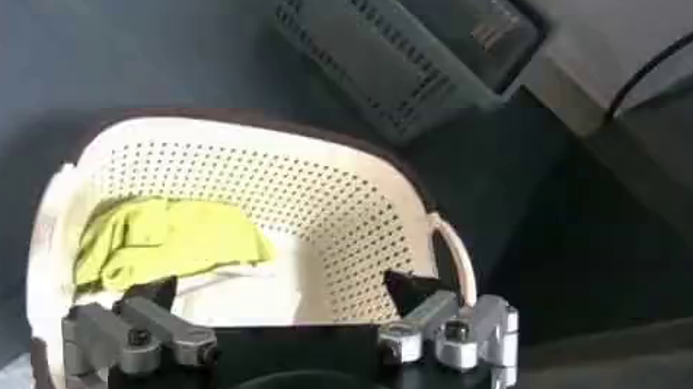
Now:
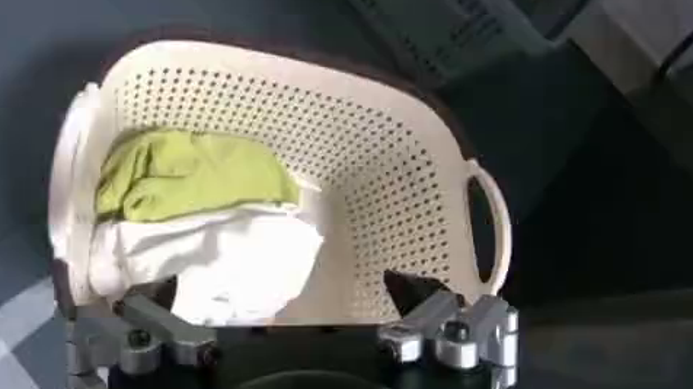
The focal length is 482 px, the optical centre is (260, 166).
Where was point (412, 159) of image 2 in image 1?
[380, 214]
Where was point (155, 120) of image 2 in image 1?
[131, 190]
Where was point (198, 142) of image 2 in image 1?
[174, 209]
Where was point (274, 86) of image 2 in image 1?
[244, 153]
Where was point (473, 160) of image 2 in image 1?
[435, 214]
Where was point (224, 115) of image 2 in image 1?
[198, 182]
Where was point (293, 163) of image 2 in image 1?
[268, 223]
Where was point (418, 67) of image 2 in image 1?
[383, 123]
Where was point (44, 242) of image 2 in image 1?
[23, 318]
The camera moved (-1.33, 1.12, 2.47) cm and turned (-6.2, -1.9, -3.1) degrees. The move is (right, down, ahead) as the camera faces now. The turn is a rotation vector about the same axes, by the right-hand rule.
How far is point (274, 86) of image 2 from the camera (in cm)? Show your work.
Same point in image 1: (244, 153)
Lens distortion: small
With the camera's turn undone = (244, 153) rotated by (6.2, 1.9, 3.1) degrees = (262, 100)
Shift in y = 100 - 86 = 14 px
Pixels from centre = 100 - 166 = -66 px
Depth = (focal length × move down - pixels from centre × move ahead) / shift = (482 × 1.12 - (-66) × 2.47) / 14 = (539.84 - (-163.02)) / 14 = 702.86 / 14 = 50.2 cm
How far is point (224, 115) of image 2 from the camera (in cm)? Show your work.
Same point in image 1: (198, 182)
Lens distortion: small
With the camera's turn undone = (198, 182) rotated by (6.2, 1.9, 3.1) degrees = (215, 127)
Shift in y = 127 - 115 = 12 px
Pixels from centre = 127 - 166 = -39 px
Depth = (focal length × move down - pixels from centre × move ahead) / shift = (482 × 1.12 - (-39) × 2.47) / 12 = (539.84 - (-96.33)) / 12 = 636.17 / 12 = 53.0 cm
